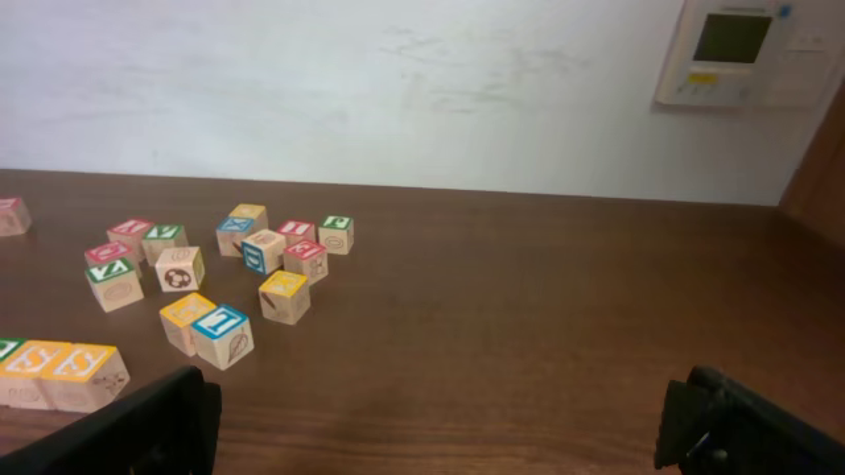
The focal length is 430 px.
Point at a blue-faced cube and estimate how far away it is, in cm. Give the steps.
Location: (221, 330)
Edge pixels: (197, 353), (249, 321)
Span in the image = √((249 - 197)² + (353 - 321)²) = 61 px
Actual span ≈ 4.4 cm
Depth = focal length · actual span / span in the image = 430 · 4.4 / 61 = 31.0 cm
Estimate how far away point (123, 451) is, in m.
0.065
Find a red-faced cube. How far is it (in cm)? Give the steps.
Location: (306, 256)
Edge pixels: (284, 262), (328, 262)
Span in the image = 328 - 284 = 44 px
Actual span ≈ 4.0 cm
Depth = focal length · actual span / span in the image = 430 · 4.0 / 44 = 39.1 cm
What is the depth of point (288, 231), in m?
0.434
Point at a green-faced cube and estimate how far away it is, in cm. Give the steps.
Location: (338, 224)
Edge pixels: (336, 217), (336, 253)
Span in the image = 253 - 217 = 36 px
Actual span ≈ 3.9 cm
Depth = focal length · actual span / span in the image = 430 · 3.9 / 36 = 46.6 cm
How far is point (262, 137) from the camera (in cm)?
59.0
